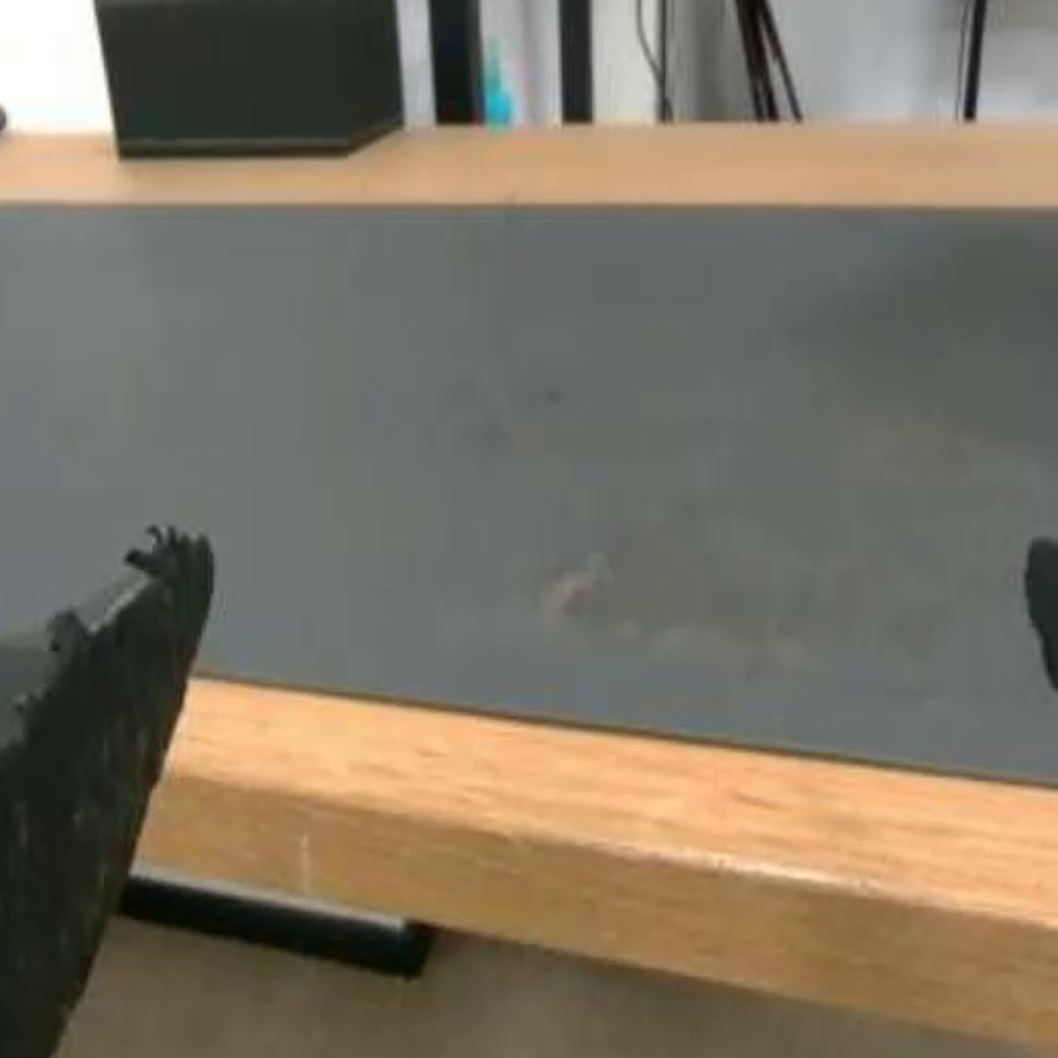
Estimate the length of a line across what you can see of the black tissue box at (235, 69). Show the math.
True span ≈ 22.1 cm
Edges: (108, 78), (397, 58)
Apparent span = √((397 - 108)² + (78 - 58)²) = 290 px
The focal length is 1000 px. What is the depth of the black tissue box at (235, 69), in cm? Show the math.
Distance = focal length × true span / apparent span = 1000 × 22.1 / 290 = 76.2 cm
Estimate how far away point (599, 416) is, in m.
0.369
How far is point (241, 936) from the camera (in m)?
1.304
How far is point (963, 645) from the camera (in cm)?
25.5
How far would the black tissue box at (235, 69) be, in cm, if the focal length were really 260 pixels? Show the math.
Distance = focal length × true span / apparent span = 260 × 22.1 / 290 = 19.8 cm
